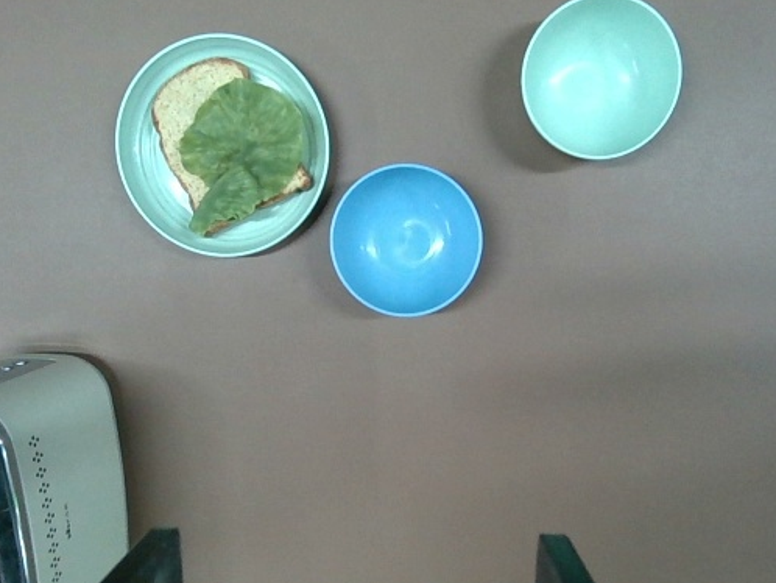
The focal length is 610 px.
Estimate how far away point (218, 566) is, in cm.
65.5
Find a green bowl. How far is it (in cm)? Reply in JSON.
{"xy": [602, 70], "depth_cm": 54.8}
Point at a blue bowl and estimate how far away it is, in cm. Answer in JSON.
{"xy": [404, 229], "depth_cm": 57.6}
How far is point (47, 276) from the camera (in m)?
0.60
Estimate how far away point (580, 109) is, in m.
0.55
